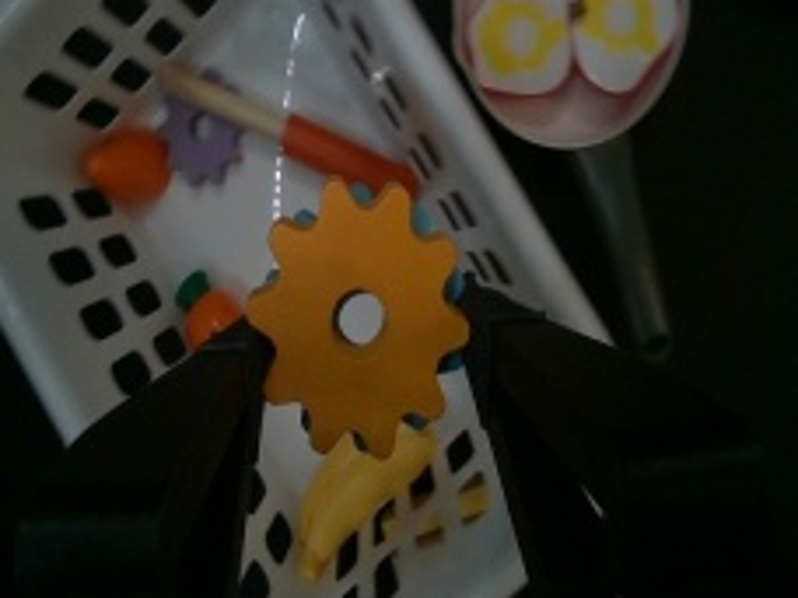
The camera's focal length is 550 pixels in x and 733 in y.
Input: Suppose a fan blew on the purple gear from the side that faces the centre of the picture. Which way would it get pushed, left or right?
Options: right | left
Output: left
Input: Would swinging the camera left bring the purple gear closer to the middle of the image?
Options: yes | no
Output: yes
